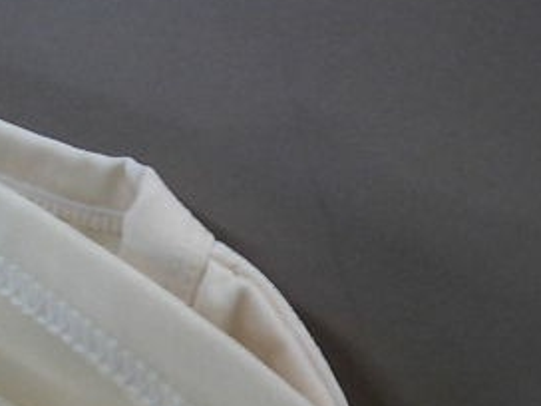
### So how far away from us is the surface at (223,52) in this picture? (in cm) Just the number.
20.9

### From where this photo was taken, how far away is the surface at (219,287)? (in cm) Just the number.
19.3

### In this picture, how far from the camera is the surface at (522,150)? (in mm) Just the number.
192

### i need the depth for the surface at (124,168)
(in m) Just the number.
0.208

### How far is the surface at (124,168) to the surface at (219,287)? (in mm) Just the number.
37

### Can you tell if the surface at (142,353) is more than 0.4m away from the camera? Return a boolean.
False

